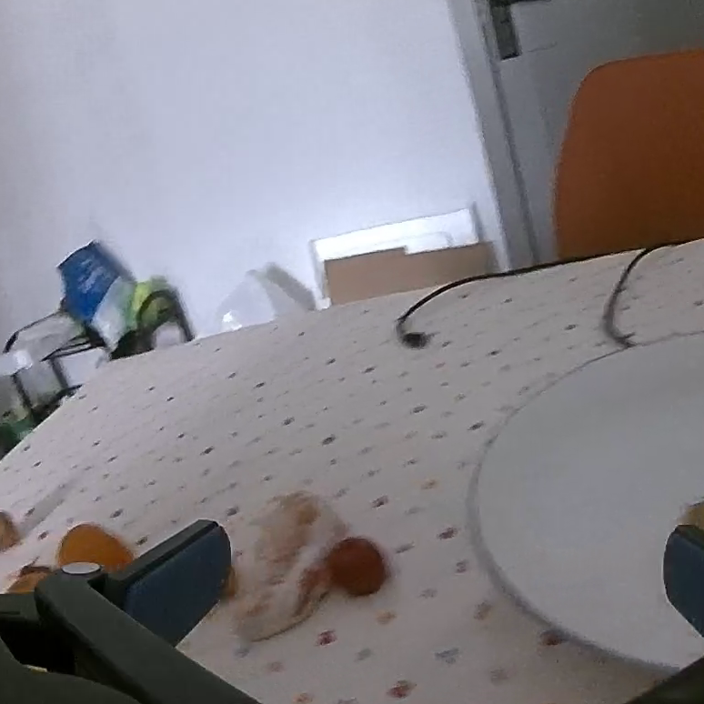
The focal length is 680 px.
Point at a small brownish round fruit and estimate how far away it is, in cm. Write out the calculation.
Pixel: (356, 562)
Edge pixels: (346, 538), (369, 594)
Size in pixels = √((369 − 346)² + (594 − 538)²) = 61 px
Physical size ≈ 2.5 cm
Distance = focal length × physical size ÷ size in pixels = 680 × 2.5 ÷ 61 = 27.9 cm
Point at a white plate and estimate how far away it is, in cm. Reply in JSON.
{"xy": [588, 480], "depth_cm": 28.4}
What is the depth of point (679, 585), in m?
0.113
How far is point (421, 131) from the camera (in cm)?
169.5
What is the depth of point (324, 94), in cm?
167.4
